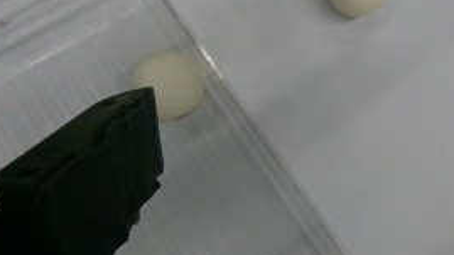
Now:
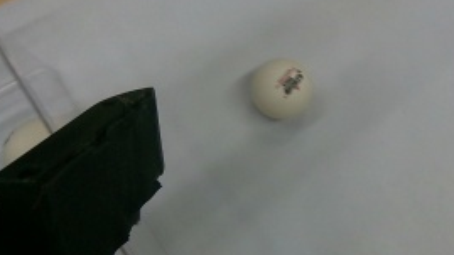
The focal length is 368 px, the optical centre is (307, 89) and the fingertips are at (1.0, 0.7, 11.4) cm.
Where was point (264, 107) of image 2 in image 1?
[340, 1]
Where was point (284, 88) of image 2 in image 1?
out of view
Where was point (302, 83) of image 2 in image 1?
out of view
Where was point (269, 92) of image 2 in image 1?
out of view
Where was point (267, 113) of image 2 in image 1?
[341, 9]
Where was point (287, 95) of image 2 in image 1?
out of view
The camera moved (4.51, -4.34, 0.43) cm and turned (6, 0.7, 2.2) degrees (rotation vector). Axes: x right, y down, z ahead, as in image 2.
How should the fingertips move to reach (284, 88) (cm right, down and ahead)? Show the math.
In image 1: out of view, so can't triangulate
Depth ≈ 22.5 cm
Right of the camera = (x - centre x) · depth / focal length = (284 - 307) · 22.5 / 368 = -1.4 cm
Down from the camera = (y - centre y) · depth / focal length = (88 - 89) · 22.5 / 368 = -0.1 cm
From the fingertips = (right, down, depth) - fingertips = (-1.4, -0.1, 22.5) - (1.0, 0.7, 11.4) = (-2.4, -0.8, 11.1) cm
Would closing now pinch that exact spot? no
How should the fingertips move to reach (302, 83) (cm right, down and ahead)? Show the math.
In image 1: out of view, so can't triangulate
Depth ≈ 23.0 cm
Right of the camera = (x - centre x) · depth / focal length = (302 - 307) · 23.0 / 368 = -0.3 cm
Down from the camera = (y - centre y) · depth / focal length = (83 - 89) · 23.0 / 368 = -0.4 cm
From the fingertips = (right, down, depth) - fingertips = (-0.3, -0.4, 23.0) - (1.0, 0.7, 11.4) = (-1.3, -1.1, 11.6) cm
Would closing now pinch that exact spot? no
